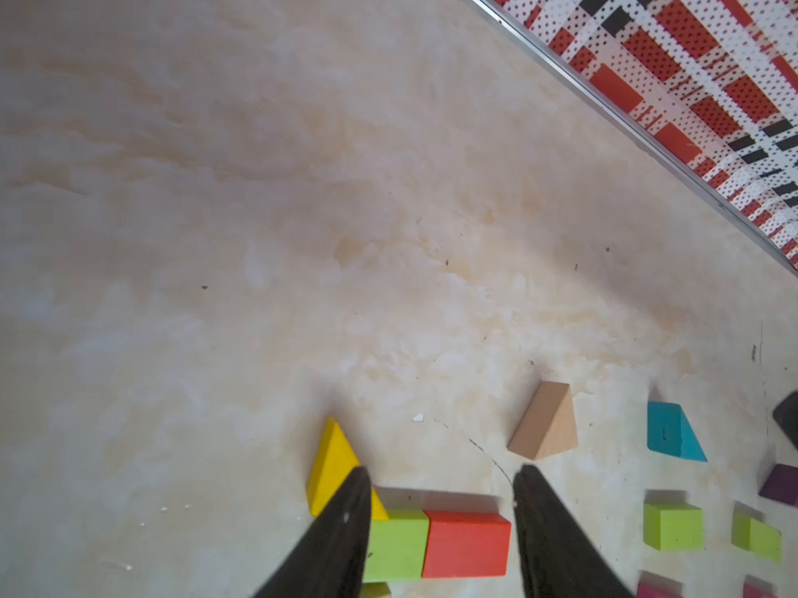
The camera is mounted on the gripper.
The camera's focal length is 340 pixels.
[request] Relative to where the hand is now, is the red wooden block located at column 468, row 542 left or right?
[reply] right
[request] How far forward, along the gripper's axis, is the red wooden block located at column 468, row 542 from the tips of the jaws in cm?
[reply] 5.7 cm
[request] How far vertically does the red wooden block located at column 468, row 542 sit from the gripper's forward line, in the gripper's own frame in cm?
[reply] 13.1 cm down
